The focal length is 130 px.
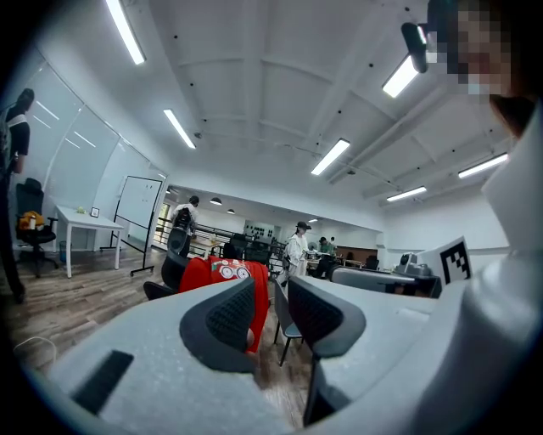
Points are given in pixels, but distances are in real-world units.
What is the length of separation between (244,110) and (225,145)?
1.670m

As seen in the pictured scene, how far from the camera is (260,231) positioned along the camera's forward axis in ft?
19.684

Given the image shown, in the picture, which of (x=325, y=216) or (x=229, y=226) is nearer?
(x=325, y=216)

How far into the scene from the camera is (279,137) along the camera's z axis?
325.1 centimetres

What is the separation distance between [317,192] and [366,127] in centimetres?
255.4

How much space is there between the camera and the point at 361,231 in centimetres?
541.7

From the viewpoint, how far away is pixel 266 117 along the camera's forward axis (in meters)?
2.672

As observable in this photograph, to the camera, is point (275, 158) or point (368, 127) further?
point (275, 158)

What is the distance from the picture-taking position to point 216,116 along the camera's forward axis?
8.839 ft

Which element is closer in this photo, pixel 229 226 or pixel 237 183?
pixel 237 183

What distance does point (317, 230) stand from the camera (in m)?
6.069

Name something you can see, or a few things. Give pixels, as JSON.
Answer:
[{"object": "shirt", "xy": [222, 281]}]

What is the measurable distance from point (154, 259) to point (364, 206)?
286.52 inches

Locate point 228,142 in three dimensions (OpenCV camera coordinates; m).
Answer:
(-1.395, -2.361, 3.732)

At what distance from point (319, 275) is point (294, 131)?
12.796ft

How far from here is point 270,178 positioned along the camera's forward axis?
419.2 cm

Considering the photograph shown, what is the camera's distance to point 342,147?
1.877 meters

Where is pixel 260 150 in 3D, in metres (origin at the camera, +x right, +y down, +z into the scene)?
(-0.352, -2.118, 3.968)
